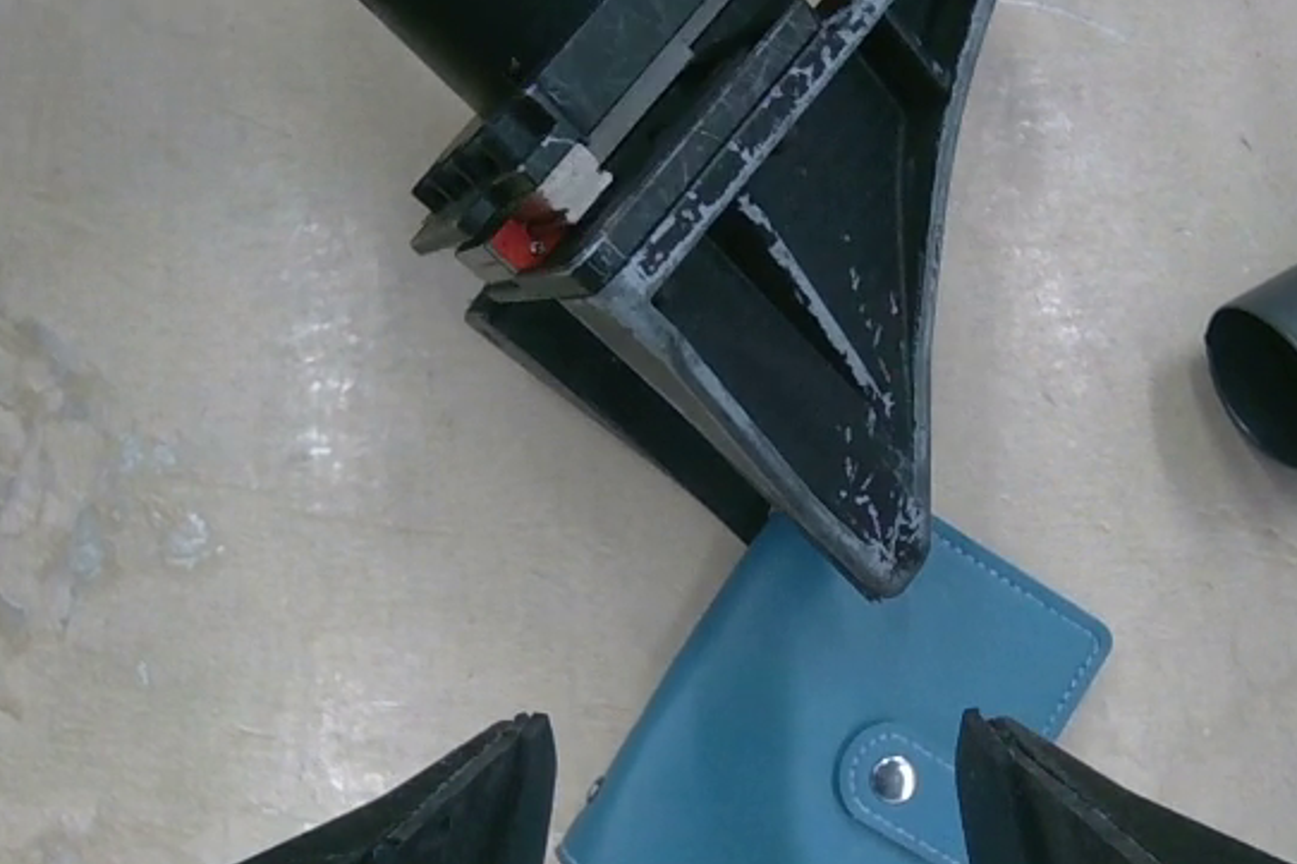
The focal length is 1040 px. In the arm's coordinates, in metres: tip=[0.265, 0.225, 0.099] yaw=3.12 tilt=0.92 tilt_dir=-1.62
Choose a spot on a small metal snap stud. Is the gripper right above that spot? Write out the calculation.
Small metal snap stud: pixel (896, 783)
Going straight down, the gripper lands at: (742, 747)
Gap right in the picture ≈ 0.031 m
Gap up in the picture ≈ -0.007 m
Picture right, in the arm's axes = (cos(yaw), sin(yaw)) = (cos(3.12), sin(3.12)) = (-1.000, 0.022)
Picture up, in the arm's axes = (-sin(yaw), cos(yaw)) = (-0.022, -1.000)
Move = gap right * picture right + gap up * picture up = 0.031 * (-1.000, 0.022) + (-0.007) * (-0.022, -1.000) = (-0.031, 0.008) m
Target = tip + move = (0.265, 0.225) + (-0.031, 0.008) = (0.234, 0.233) m
Distance to move = sqrt((-0.031)^2 + 0.008^2) = 0.032 m
Lined up (within 0.02 m)? 0.032 >= 0.02, so no
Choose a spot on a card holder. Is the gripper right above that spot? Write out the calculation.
Card holder: pixel (769, 826)
Going straight down, the gripper lands at: (742, 747)
Gap right in the picture ≈ 0.005 m
Gap up in the picture ≈ -0.016 m
Picture right, in the arm's axes = (cos(yaw), sin(yaw)) = (cos(3.12), sin(3.12)) = (-1.000, 0.022)
Picture up, in the arm's axes = (-sin(yaw), cos(yaw)) = (-0.022, -1.000)
Move = gap right * picture right + gap up * picture up = 0.005 * (-1.000, 0.022) + (-0.016) * (-0.022, -1.000) = (-0.005, 0.016) m
Target = tip + move = (0.265, 0.225) + (-0.005, 0.016) = (0.260, 0.241) m
Distance to move = sqrt((-0.005)^2 + 0.016^2) = 0.017 m
Lined up (within 0.02 m)? 0.017 < 0.02, so yes
